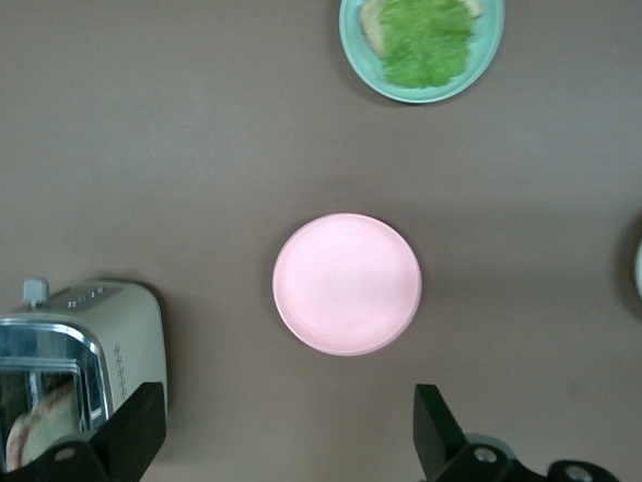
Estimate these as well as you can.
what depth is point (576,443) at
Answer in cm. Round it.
63 centimeters
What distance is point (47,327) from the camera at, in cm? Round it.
43 centimeters
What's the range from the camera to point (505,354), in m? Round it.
0.61 meters
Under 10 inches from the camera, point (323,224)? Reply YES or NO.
NO
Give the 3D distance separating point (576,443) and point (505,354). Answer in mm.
184 millimeters
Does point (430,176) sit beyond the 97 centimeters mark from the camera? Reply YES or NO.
NO
